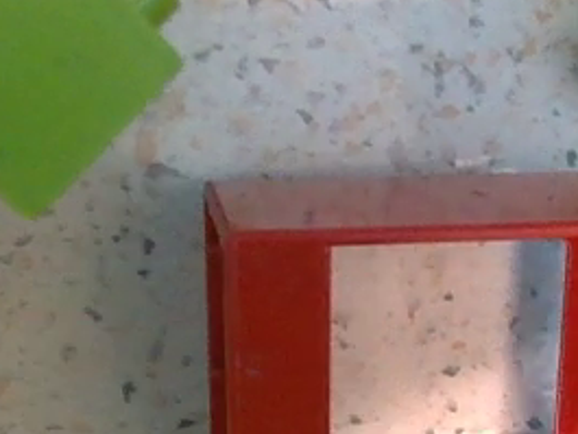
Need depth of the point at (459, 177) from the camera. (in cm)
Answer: approximately 10.9 cm
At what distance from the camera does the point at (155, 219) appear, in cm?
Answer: approximately 10.5 cm
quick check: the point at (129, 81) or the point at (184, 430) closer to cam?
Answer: the point at (129, 81)
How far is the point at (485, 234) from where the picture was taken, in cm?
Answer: approximately 7.9 cm
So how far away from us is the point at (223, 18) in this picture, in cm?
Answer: approximately 10.4 cm
